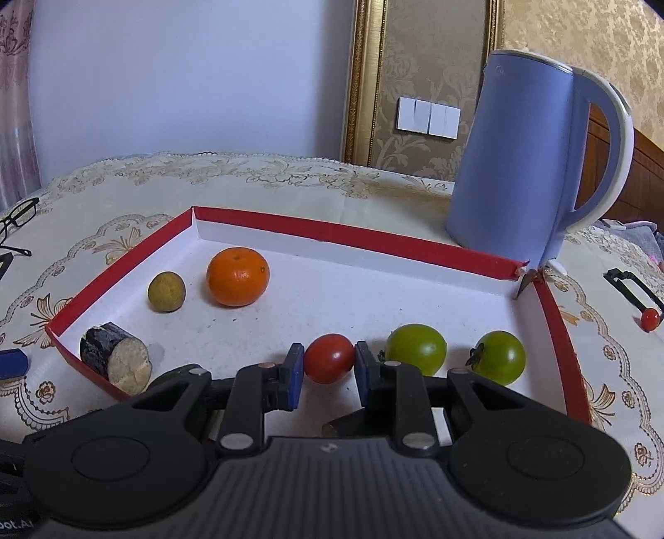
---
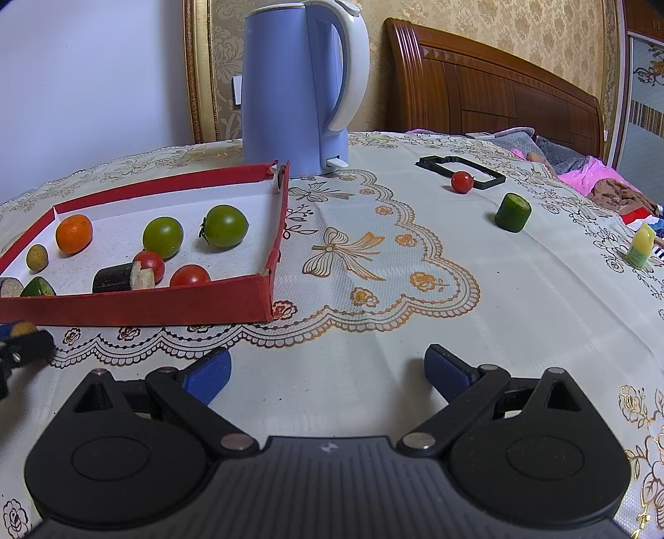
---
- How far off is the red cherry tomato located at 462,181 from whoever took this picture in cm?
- 32.8cm
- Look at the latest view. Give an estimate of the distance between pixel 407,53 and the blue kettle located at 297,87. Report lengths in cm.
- 74.3cm
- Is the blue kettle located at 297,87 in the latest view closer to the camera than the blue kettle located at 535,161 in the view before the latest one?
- No
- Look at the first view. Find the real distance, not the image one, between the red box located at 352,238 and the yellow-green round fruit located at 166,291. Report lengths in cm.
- 14.8cm
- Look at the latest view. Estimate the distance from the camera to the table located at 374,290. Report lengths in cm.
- 20.0cm
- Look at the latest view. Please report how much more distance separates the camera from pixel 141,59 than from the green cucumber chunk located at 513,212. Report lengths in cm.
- 36.7cm
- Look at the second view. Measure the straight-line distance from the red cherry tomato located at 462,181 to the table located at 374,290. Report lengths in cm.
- 21.7cm
